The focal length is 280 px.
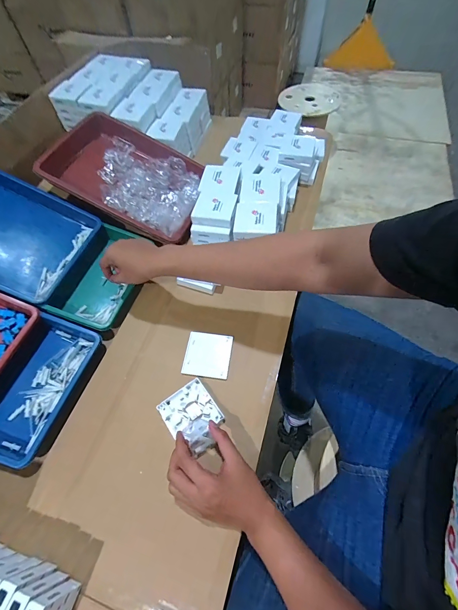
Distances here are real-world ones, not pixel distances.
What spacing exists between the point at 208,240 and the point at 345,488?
1.655ft

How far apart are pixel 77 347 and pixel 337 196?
5.268 feet

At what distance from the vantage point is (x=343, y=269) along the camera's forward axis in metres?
0.37

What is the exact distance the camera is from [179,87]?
819 mm

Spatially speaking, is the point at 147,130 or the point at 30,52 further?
the point at 30,52

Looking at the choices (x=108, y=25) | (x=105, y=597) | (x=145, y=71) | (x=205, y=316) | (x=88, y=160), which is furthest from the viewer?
(x=108, y=25)

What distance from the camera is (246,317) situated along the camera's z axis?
0.59 meters

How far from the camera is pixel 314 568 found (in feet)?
1.08

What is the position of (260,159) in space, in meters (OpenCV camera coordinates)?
(0.084, -0.394, 0.768)

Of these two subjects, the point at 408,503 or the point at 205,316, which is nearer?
the point at 408,503

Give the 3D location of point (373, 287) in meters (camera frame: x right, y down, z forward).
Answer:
(0.181, -0.022, 0.357)

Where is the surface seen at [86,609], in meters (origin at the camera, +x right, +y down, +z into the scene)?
(-0.188, 0.402, 0.375)

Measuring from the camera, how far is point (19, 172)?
2.338 feet

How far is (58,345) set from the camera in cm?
54.9

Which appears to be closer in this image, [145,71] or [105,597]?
[105,597]

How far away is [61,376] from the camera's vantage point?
0.53m

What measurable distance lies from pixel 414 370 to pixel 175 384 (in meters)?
0.42

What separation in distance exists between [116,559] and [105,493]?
0.09m

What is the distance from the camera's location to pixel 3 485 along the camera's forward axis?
451 mm

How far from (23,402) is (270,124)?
0.94 meters

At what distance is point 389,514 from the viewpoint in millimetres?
355

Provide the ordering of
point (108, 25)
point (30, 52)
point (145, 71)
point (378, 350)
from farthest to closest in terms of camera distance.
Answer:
point (30, 52), point (108, 25), point (145, 71), point (378, 350)

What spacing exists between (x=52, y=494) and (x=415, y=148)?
2.44 meters
